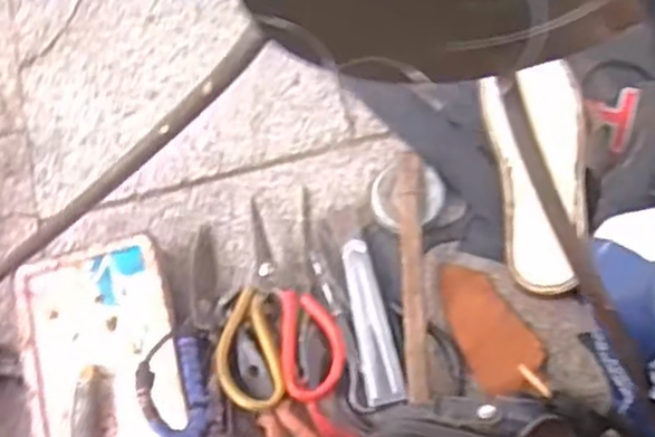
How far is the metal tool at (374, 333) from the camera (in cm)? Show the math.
Opposite edges: (353, 238), (387, 405)
Physical size across the line of sight: about 14.3 cm
Size in pixels = sqrt((387 - 353)^2 + (405 - 238)^2) = 170 px
Focal length: about 800 px
Depth = focal length * physical size / size in pixels = 800 * 14.3 / 170 = 67.3 cm
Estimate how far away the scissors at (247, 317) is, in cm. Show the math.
Opposite edges: (251, 197), (271, 410)
Physical size across the line of sight: about 17.7 cm
Size in pixels = sqrt((271 - 251)^2 + (410 - 197)^2) = 214 px
Depth = focal length * physical size / size in pixels = 800 * 17.7 / 214 = 66.2 cm
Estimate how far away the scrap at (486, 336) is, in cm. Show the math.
Opposite edges: (452, 263), (514, 392)
Physical size across the line of sight: about 12.1 cm
Size in pixels = sqrt((514 - 452)^2 + (392 - 263)^2) = 143 px
Depth = focal length * physical size / size in pixels = 800 * 12.1 / 143 = 67.7 cm
